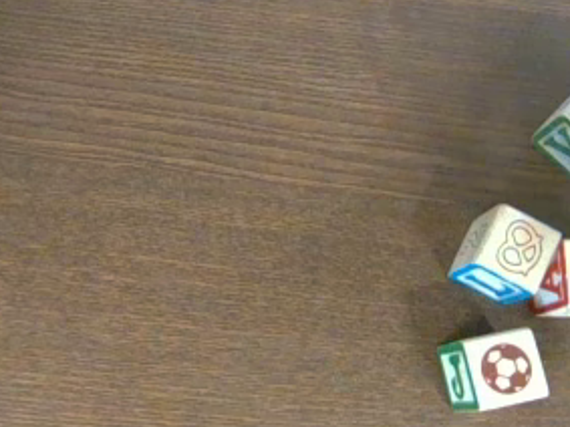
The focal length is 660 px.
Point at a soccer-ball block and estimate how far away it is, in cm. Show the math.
Pixel: (492, 367)
Edge pixels: (486, 335), (500, 406)
Size in the image = √((500 - 486)² + (406 - 335)²) = 72 px
Actual size ≈ 3.0 cm
Depth = focal length · actual size / size in the image = 660 · 3.0 / 72 = 27.5 cm
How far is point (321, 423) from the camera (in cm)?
29.7
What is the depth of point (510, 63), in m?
0.33
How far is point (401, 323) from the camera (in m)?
0.30
